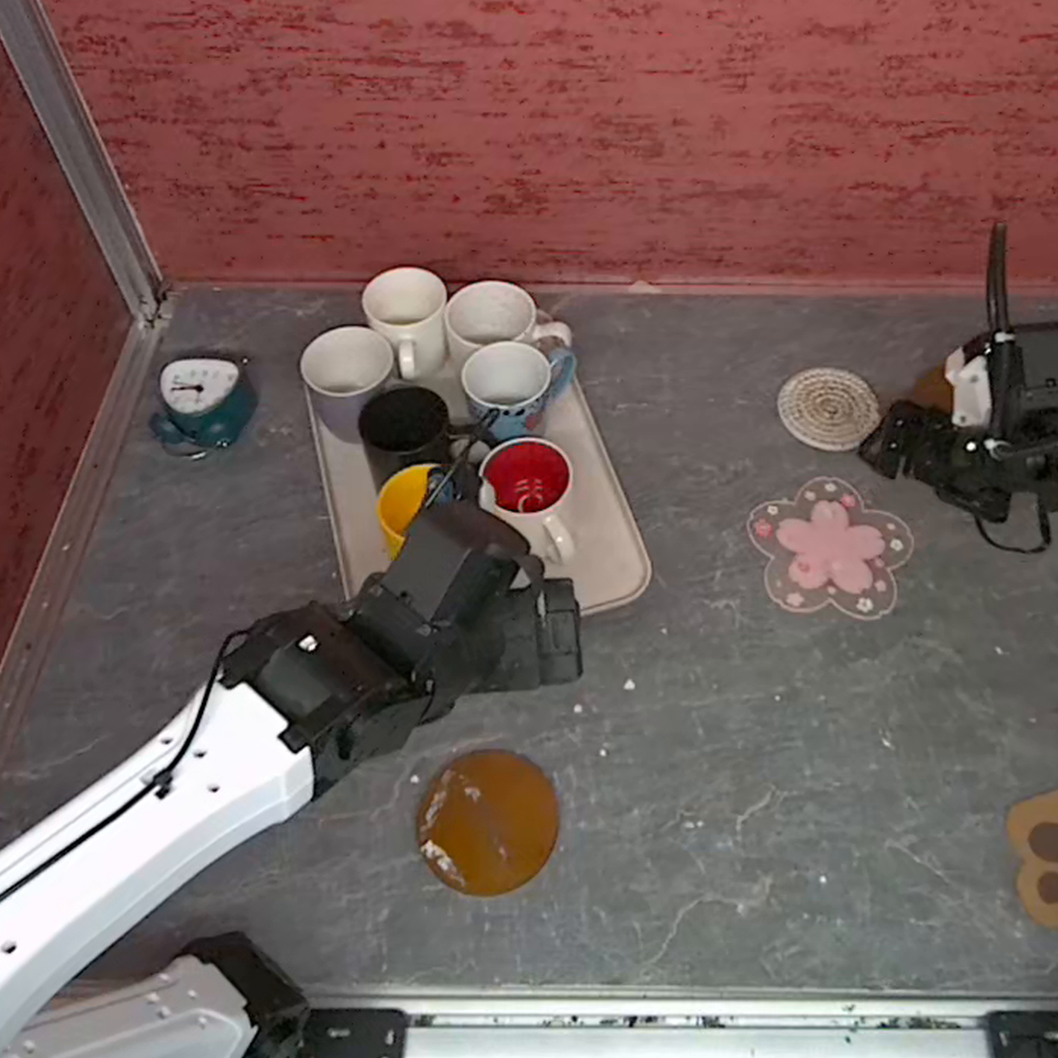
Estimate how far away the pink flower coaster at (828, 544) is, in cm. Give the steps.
Endpoints: (748, 530), (908, 558)
True span ≈ 15.1 cm
Span in the image = √((908 - 748)² + (558 - 530)²) = 162 px
Focal length ≈ 1100 px
Distance from the camera = focal length · true span / span in the image = 1100 · 15.1 / 162 = 102.5 cm
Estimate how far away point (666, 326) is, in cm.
121.4
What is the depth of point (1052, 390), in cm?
80.7
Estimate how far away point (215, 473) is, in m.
1.09
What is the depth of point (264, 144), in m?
1.12
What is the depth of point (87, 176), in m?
1.12
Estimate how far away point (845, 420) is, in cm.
111.6
